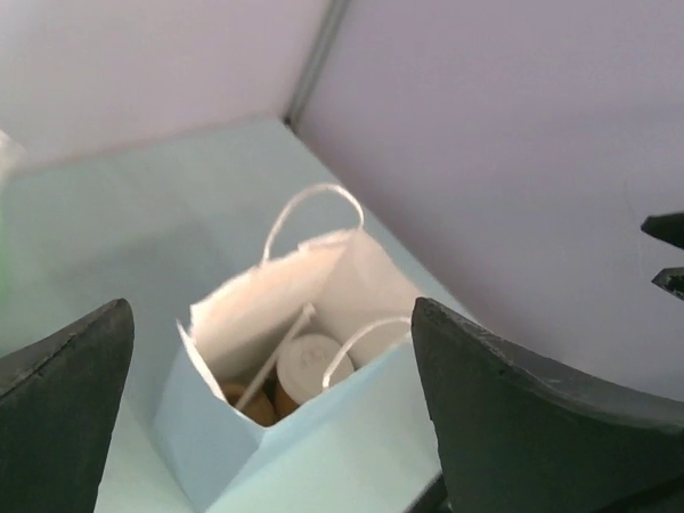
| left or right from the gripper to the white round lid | right |
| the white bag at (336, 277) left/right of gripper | right |
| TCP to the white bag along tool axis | 24.2 cm |
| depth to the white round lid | 54.7 cm |
